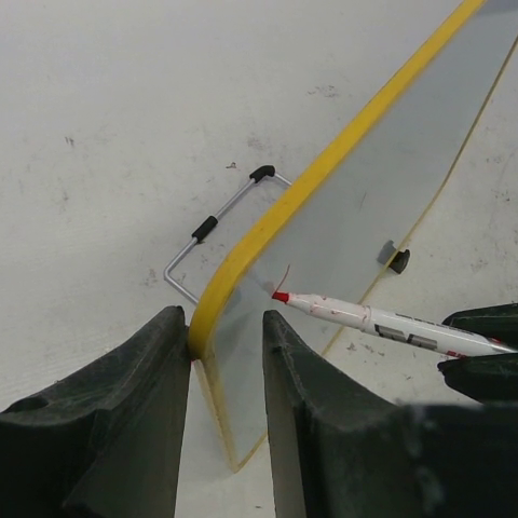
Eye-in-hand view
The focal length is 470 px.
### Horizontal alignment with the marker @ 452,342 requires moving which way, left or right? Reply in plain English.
With the gripper as reference, the marker @ 452,342 sits to the right.

